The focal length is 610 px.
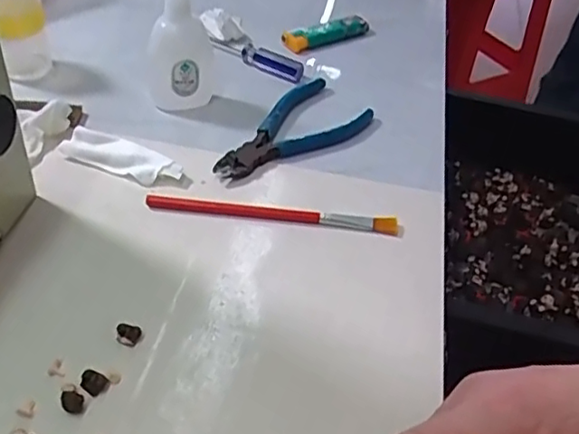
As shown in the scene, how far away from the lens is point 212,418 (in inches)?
10.41

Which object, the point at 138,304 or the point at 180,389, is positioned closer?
the point at 180,389

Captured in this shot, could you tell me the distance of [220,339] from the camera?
291 millimetres

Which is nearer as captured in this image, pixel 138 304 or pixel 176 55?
pixel 138 304

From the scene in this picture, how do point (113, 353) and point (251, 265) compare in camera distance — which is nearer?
point (113, 353)

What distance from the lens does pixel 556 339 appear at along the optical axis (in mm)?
532

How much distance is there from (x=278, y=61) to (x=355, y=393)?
273 millimetres

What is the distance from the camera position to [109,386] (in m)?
0.270

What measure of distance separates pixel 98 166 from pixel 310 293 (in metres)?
0.154

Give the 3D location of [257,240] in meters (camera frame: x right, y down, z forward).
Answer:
(-0.018, 0.013, 0.338)

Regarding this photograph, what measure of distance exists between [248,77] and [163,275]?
19.9 centimetres

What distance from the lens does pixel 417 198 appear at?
380mm

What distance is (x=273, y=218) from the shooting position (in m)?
0.352

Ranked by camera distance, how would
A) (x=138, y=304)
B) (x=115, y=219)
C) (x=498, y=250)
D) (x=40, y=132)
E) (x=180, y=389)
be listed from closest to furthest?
(x=180, y=389)
(x=138, y=304)
(x=115, y=219)
(x=40, y=132)
(x=498, y=250)

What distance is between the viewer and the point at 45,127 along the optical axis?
38.3 cm

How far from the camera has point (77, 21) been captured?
1.696 ft

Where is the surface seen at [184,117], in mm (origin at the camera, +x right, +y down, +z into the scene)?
(-72, -68, 422)

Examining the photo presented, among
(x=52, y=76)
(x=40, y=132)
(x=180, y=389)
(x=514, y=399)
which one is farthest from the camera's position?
(x=52, y=76)

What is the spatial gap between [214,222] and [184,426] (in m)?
0.121

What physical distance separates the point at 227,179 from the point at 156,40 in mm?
105

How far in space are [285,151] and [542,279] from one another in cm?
44.7

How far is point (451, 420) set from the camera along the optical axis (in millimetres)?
172

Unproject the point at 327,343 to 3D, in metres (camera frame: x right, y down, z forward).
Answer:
(0.019, 0.061, 0.298)
